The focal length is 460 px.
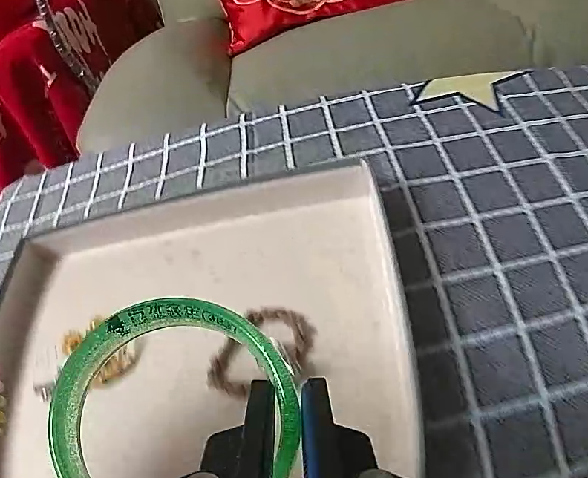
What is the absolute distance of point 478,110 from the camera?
0.36 m

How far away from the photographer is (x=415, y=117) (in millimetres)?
375

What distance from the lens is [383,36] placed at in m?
0.66

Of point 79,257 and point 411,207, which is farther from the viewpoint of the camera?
point 79,257

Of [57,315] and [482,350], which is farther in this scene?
[57,315]

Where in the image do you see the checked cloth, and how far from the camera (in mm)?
[578,293], 236 mm

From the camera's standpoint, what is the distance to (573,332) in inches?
8.74

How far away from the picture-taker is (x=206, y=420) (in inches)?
9.34

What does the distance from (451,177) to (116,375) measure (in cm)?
27.0

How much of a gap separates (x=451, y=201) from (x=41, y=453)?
1.075 feet

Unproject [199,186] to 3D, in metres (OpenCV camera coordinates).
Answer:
(-0.080, -0.045, 0.379)

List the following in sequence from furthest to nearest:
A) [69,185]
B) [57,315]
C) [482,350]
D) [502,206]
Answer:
[69,185] → [57,315] → [502,206] → [482,350]

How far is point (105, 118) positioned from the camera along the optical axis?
0.65m

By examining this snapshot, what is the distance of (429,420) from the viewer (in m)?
0.21

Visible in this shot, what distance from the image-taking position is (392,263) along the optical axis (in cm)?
24.4

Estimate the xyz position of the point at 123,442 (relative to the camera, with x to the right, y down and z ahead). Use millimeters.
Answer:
(-101, 119, 238)

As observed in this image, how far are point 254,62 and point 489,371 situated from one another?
25.98 inches

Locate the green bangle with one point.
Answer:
(118,338)

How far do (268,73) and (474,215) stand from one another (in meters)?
0.50

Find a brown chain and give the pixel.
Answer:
(301, 333)
